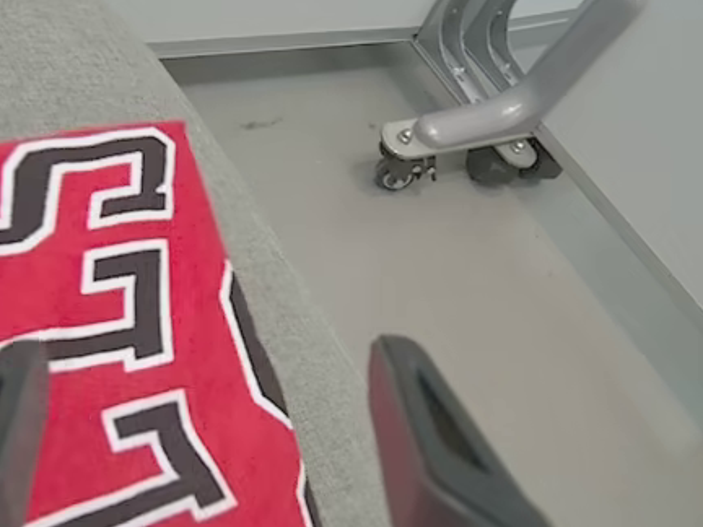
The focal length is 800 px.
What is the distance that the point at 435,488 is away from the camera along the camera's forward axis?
0.267ft

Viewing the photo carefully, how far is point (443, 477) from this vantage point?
0.082m

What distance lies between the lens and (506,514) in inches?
3.10

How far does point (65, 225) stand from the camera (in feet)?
0.535

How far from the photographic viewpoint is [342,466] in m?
0.228

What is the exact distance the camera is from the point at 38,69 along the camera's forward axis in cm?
25.8

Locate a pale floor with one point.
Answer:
[537,404]

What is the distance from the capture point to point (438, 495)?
0.081 metres
